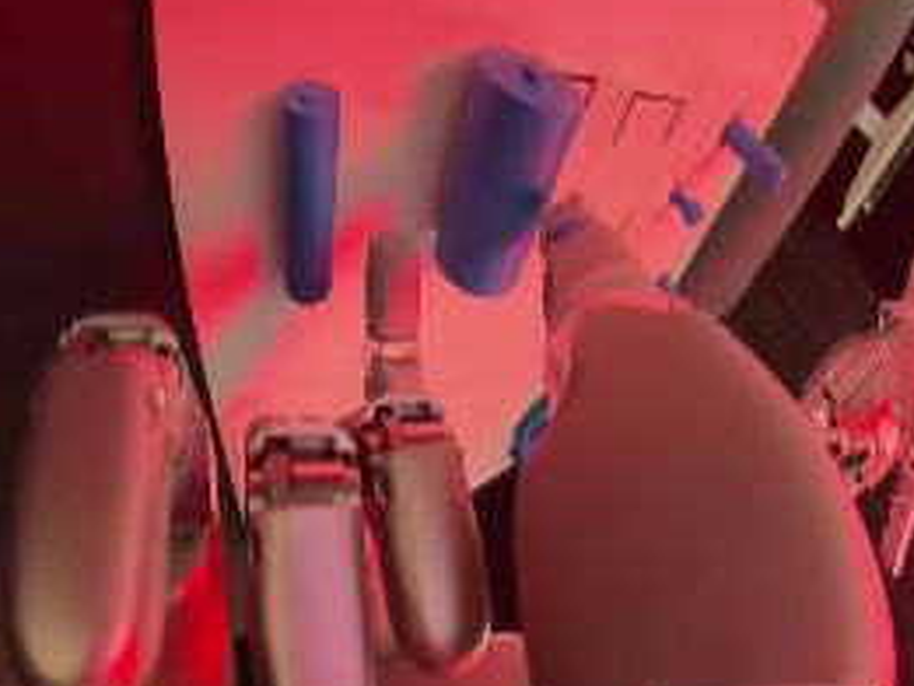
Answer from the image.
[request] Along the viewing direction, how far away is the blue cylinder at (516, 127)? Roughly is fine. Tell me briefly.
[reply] About 12 centimetres from the camera.
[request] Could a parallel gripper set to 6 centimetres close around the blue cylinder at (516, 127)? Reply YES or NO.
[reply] YES
